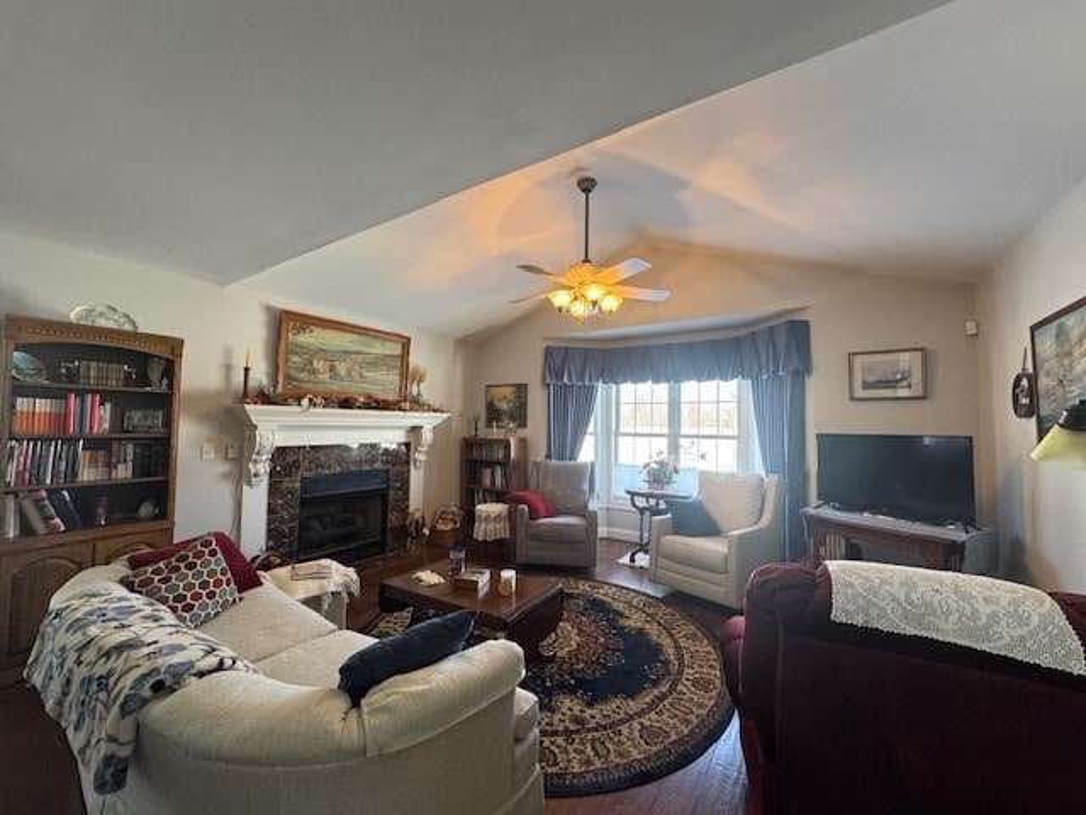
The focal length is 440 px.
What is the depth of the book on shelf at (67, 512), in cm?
249.2
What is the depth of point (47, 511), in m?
2.400
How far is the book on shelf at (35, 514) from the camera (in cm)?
237.1
